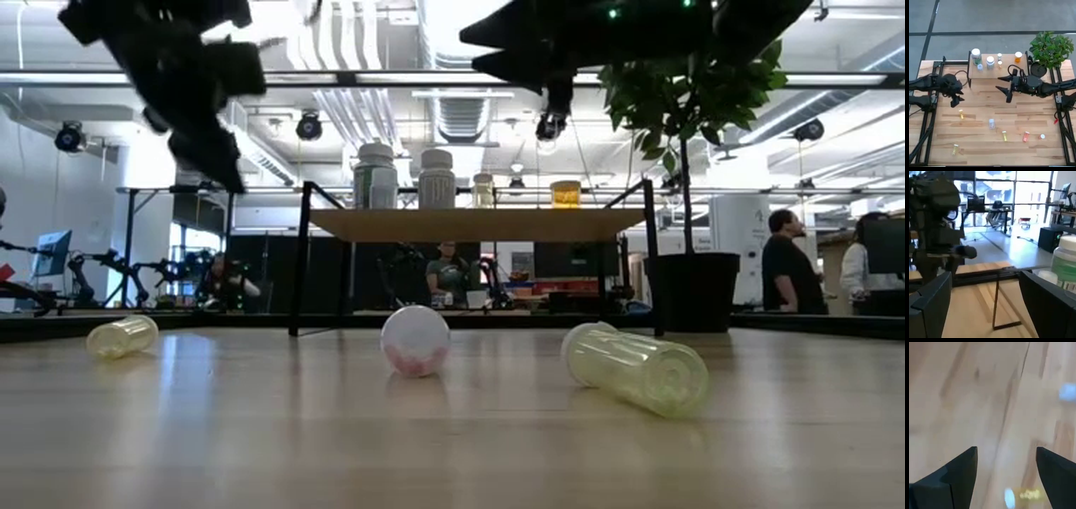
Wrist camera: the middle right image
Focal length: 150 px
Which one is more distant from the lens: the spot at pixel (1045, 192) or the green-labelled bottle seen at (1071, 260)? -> spot at pixel (1045, 192)
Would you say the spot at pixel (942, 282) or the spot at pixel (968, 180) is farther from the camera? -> spot at pixel (968, 180)
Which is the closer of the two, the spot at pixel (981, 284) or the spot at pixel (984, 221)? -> spot at pixel (981, 284)
